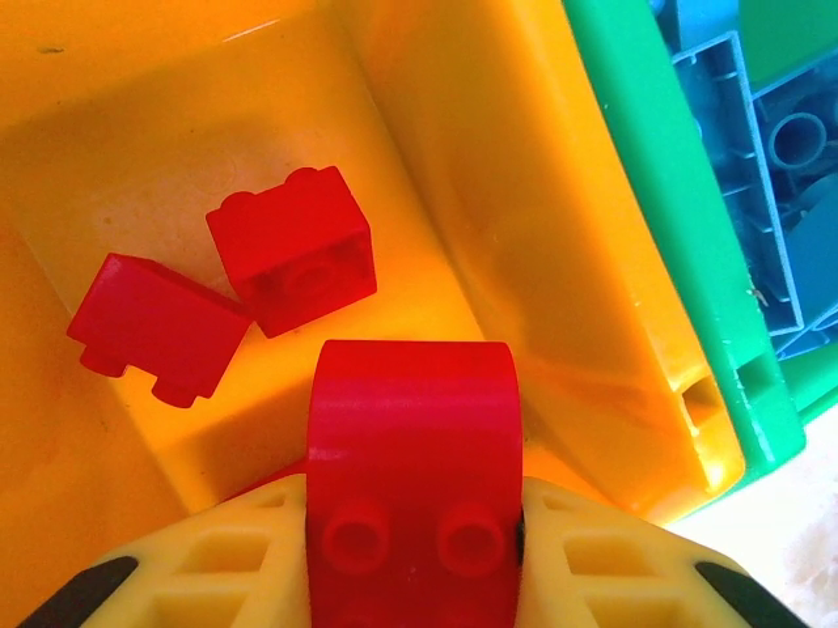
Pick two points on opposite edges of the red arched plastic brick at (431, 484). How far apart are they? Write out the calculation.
True size: about 3.1 cm
Opposite edges: (307, 484), (521, 484)
Size in the image = 521 - 307 = 214 px
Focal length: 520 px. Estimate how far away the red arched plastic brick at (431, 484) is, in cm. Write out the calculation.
Distance from the camera = focal length * true size / size in the image = 520 * 3.1 / 214 = 7.5 cm
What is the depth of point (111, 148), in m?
0.130
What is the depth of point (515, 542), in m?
0.075
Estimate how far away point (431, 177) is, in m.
0.136
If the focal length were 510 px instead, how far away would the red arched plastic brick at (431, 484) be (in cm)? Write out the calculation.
Distance from the camera = focal length * true size / size in the image = 510 * 3.1 / 214 = 7.4 cm
